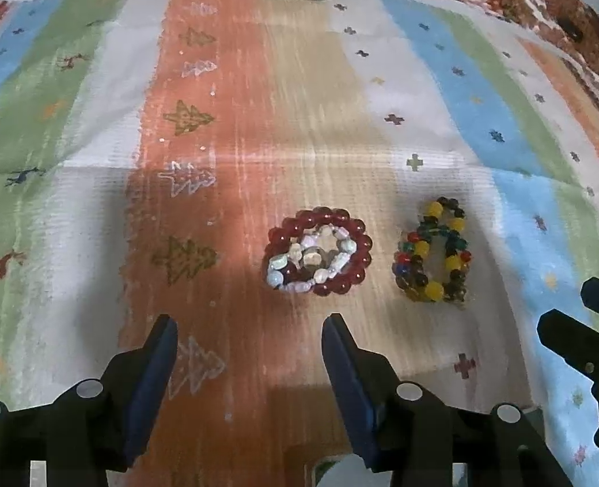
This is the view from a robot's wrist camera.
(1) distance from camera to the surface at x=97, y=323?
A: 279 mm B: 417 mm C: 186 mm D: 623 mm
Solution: C: 186 mm
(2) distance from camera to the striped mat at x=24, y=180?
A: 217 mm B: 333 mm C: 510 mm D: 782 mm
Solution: A: 217 mm
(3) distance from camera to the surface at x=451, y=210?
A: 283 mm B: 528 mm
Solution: A: 283 mm
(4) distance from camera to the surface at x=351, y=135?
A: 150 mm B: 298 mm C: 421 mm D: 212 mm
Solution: B: 298 mm
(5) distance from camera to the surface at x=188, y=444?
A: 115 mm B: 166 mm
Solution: B: 166 mm
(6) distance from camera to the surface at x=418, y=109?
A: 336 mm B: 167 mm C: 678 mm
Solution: A: 336 mm
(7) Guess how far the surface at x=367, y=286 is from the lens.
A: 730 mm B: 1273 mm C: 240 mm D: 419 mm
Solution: C: 240 mm
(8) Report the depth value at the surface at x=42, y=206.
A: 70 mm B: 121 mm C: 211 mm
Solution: C: 211 mm
